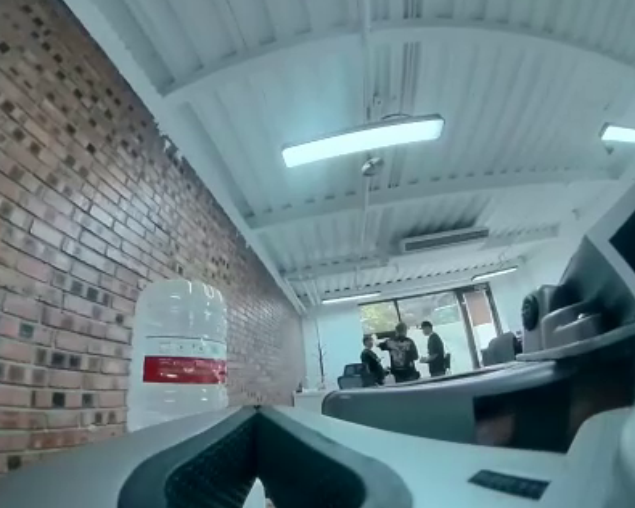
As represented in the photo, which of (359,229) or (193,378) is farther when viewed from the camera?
(359,229)

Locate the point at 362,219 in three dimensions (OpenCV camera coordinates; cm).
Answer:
(55.3, -42.3, 302.3)

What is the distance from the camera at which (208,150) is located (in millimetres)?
1811

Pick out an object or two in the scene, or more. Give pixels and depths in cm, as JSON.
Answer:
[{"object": "bottle", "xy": [182, 354], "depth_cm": 41.4}]

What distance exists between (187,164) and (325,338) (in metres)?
3.852

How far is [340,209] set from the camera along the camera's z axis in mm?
2711

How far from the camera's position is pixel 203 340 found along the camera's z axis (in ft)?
1.514

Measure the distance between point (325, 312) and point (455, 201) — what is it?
2.861 metres

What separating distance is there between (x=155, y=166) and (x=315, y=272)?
10.082 ft

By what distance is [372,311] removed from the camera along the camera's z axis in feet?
15.929

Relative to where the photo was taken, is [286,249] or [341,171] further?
[286,249]

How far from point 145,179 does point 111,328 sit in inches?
29.17

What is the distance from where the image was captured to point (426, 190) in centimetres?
271.9

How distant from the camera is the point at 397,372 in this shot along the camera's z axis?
138.87 inches

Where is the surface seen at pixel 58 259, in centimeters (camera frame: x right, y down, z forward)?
(-76.4, -0.4, 47.4)

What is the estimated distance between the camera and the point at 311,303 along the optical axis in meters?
4.575

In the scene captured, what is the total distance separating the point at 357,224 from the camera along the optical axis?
3285mm

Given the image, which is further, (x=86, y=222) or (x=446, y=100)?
(x=446, y=100)
